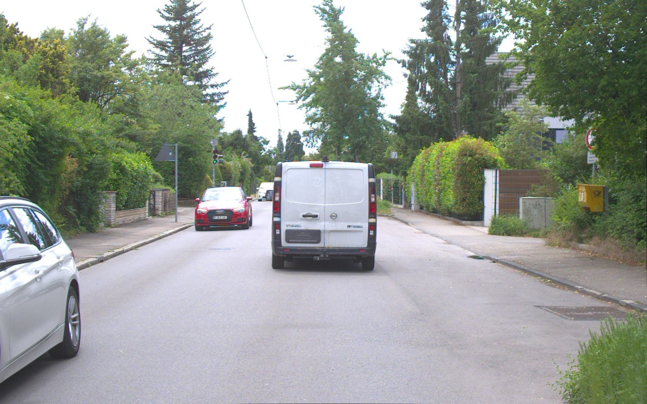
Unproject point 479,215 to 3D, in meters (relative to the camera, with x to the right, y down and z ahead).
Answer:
(5.75, 0.65, 42.02)

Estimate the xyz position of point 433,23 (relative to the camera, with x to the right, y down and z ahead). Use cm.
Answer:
(621, -960, 6396)

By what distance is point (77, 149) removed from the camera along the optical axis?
27.9 m

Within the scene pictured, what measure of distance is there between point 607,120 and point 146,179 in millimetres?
19714

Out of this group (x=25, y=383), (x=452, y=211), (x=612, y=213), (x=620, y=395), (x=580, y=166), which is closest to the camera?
(x=620, y=395)

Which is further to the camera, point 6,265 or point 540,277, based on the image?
point 540,277

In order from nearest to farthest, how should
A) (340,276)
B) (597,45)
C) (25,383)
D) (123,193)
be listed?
1. (25,383)
2. (340,276)
3. (597,45)
4. (123,193)

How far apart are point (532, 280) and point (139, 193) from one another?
21490mm

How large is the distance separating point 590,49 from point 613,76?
73 centimetres

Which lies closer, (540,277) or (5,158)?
(540,277)

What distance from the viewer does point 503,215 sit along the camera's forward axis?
4189 centimetres

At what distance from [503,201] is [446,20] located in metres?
24.3

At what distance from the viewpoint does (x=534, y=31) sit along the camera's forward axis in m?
22.5

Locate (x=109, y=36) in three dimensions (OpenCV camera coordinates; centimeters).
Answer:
(-989, -750, 5396)

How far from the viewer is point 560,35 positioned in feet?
72.9

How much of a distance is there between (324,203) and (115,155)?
1442 cm

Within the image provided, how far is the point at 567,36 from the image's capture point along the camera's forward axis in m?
22.9

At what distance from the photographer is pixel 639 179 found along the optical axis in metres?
24.7

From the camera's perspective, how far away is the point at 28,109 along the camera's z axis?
25135mm

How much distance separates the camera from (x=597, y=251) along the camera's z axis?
24.1 m

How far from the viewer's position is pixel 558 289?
1806cm

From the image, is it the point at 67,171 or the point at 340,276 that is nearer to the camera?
the point at 340,276

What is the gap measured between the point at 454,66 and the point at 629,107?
4163 centimetres
